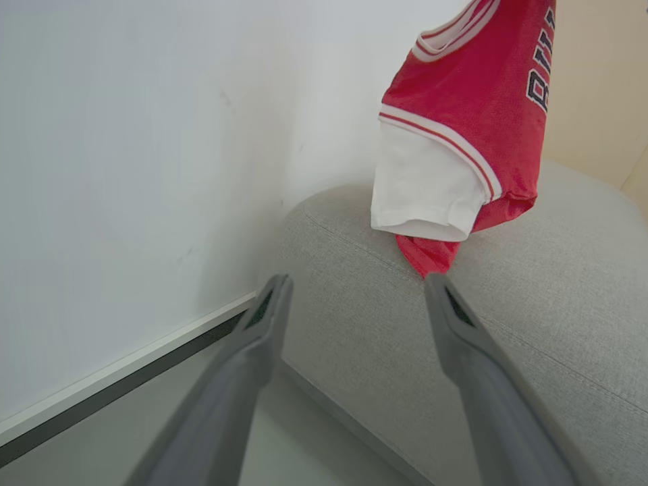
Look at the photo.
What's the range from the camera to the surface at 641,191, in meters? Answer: 1.131
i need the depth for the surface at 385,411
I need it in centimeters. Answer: 39.6
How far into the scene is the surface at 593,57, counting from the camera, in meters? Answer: 1.070
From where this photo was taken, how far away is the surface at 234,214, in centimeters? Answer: 54.2
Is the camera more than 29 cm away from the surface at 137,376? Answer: Yes
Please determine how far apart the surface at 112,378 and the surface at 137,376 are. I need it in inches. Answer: 1.7
